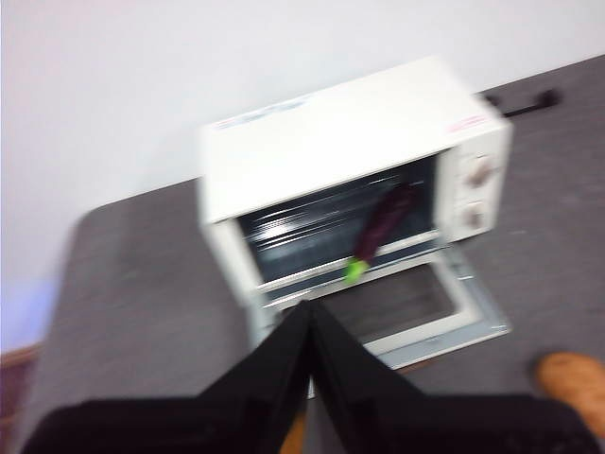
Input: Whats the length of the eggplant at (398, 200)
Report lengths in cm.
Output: Around 14.8 centimetres long.
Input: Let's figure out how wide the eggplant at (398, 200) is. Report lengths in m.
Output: About 0.033 metres, judging by the image.
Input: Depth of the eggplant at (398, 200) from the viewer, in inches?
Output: Depth: 22.1 inches.
